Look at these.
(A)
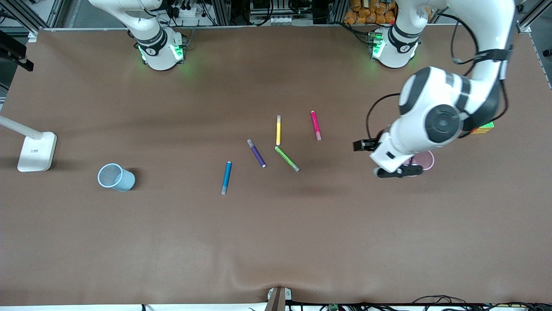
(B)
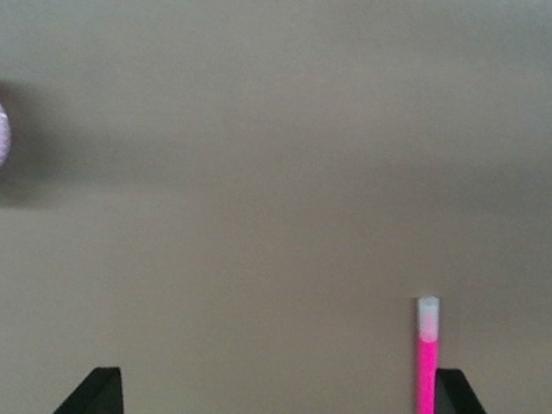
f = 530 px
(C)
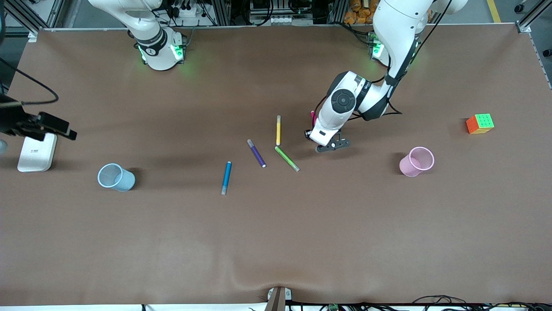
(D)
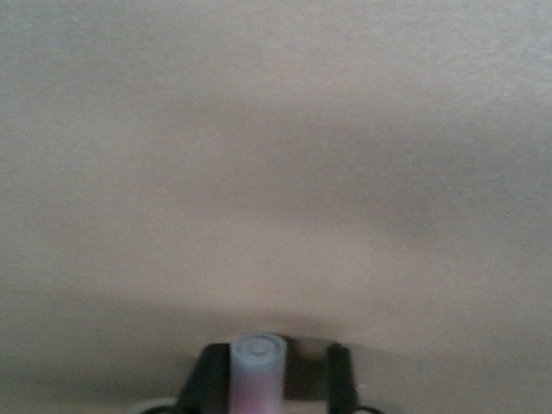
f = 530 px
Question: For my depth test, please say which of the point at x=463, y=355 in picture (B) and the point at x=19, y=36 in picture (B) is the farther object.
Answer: the point at x=463, y=355 in picture (B)

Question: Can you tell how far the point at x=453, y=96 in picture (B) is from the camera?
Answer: about 34.8 cm

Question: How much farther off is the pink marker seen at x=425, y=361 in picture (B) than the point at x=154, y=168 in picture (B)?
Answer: about 6.0 cm

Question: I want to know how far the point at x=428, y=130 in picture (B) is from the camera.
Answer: about 35.9 cm

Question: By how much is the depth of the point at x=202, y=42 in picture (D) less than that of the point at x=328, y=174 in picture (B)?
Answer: 24.8 cm

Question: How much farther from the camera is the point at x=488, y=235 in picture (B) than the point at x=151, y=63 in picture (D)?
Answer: 26.2 cm

